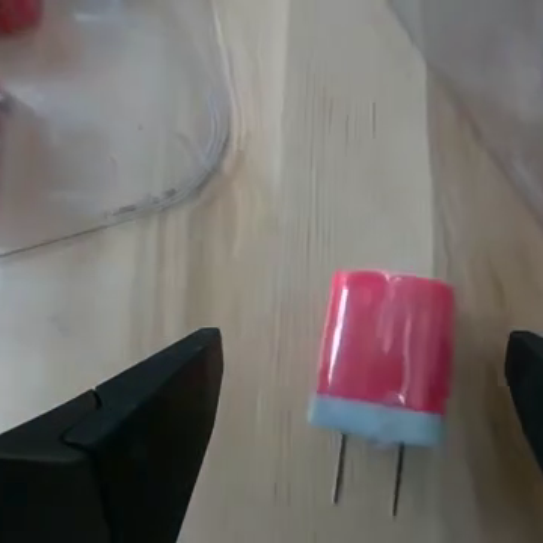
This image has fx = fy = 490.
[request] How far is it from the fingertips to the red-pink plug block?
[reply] 0.3 inches
